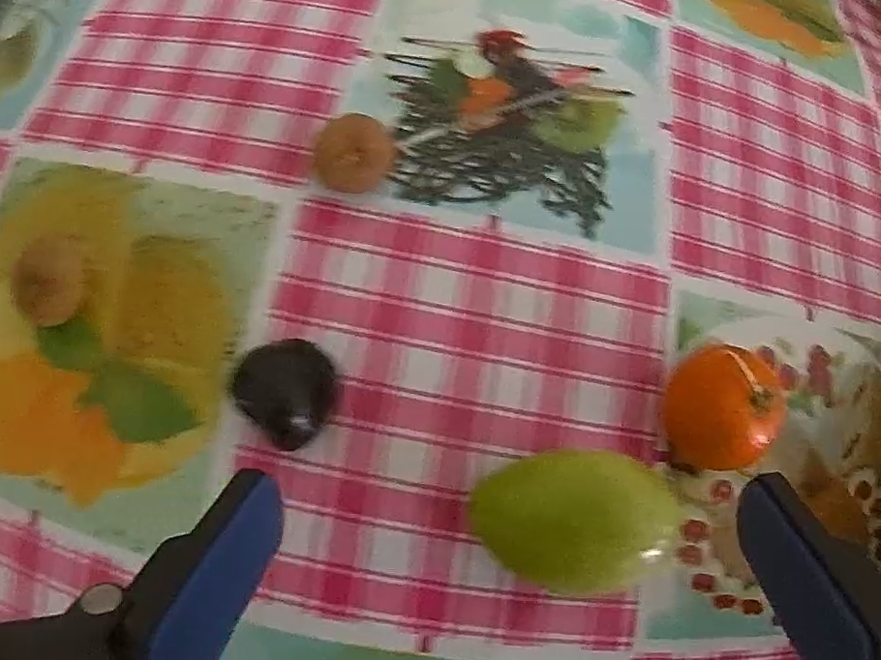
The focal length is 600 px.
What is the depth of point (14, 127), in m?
0.16
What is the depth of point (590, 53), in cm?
22.2
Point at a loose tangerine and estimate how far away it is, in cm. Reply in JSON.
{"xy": [725, 406], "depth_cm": 15.1}
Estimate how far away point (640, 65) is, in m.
0.23
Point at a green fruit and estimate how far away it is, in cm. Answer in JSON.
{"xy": [573, 532], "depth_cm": 13.1}
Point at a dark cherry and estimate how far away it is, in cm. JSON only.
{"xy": [287, 391], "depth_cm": 13.9}
